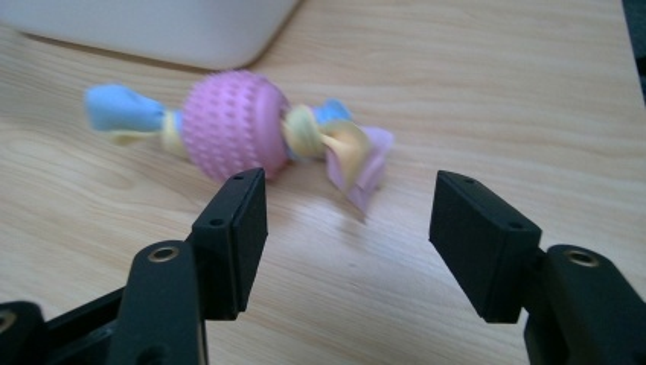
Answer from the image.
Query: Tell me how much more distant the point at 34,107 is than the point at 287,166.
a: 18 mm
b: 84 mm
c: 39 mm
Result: c
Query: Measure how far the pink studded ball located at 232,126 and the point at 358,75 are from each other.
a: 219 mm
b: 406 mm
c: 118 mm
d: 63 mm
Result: c
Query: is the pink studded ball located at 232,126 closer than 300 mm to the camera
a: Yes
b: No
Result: a
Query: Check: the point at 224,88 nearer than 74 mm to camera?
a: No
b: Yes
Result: a
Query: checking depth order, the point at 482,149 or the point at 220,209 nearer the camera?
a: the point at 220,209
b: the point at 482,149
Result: a
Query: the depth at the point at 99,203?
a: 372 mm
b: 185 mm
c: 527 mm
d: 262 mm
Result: b
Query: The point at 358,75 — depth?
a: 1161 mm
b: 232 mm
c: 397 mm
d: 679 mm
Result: b
